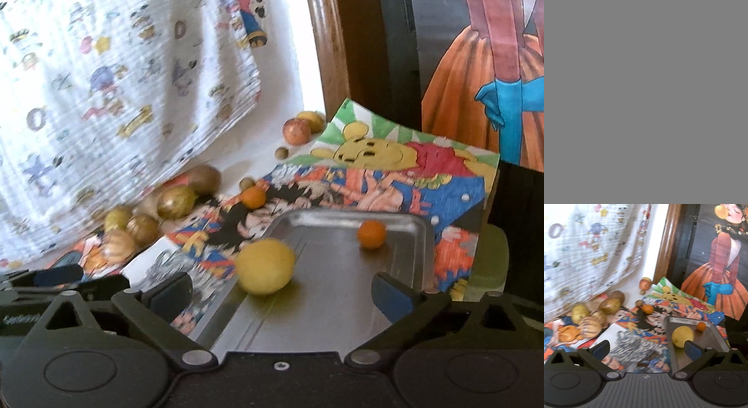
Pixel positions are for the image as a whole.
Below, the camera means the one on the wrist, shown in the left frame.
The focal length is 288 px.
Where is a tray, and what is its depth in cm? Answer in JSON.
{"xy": [355, 310], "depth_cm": 25.0}
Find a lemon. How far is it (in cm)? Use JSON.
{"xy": [265, 266], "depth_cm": 27.1}
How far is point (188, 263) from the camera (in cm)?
34.6
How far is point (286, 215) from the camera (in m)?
0.390
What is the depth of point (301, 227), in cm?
37.6
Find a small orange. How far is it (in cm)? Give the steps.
Position in the image: (371, 234)
Opposite edges: (371, 219), (371, 250)
Apparent size = 250 - 219 = 31 px
Physical size ~ 3.5 cm
Distance = focal length * physical size / apparent size = 288 * 3.5 / 31 = 32.5 cm
